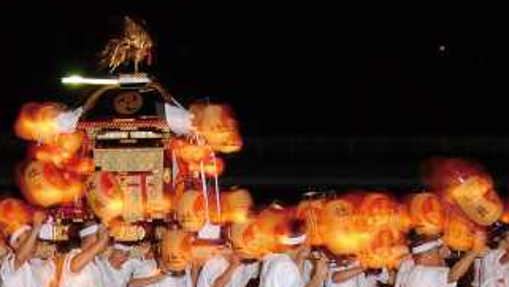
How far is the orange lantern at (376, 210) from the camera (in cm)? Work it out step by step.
Endpoints: (376, 192), (376, 228)
True span ~ 28.0 cm
Span in pixels = 228 - 192 = 36 px
Focal length ~ 990 px
Distance from the camera = focal length * true span / span in pixels = 990 * 28.0 / 36 = 770.0 cm
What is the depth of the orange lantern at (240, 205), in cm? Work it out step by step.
Endpoints: (238, 188), (238, 222)
True span ~ 30.8 cm
Span in pixels = 222 - 188 = 34 px
Distance from the camera = focal length * true span / span in pixels = 990 * 30.8 / 34 = 896.8 cm
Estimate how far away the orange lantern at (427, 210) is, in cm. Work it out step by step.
Endpoints: (427, 192), (427, 234)
True span ~ 32.7 cm
Span in pixels = 234 - 192 = 42 px
Distance from the camera = focal length * true span / span in pixels = 990 * 32.7 / 42 = 770.8 cm
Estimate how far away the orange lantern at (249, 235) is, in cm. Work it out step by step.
Endpoints: (251, 217), (251, 258)
True span ~ 31.9 cm
Span in pixels = 258 - 217 = 41 px
Distance from the camera = focal length * true span / span in pixels = 990 * 31.9 / 41 = 770.3 cm
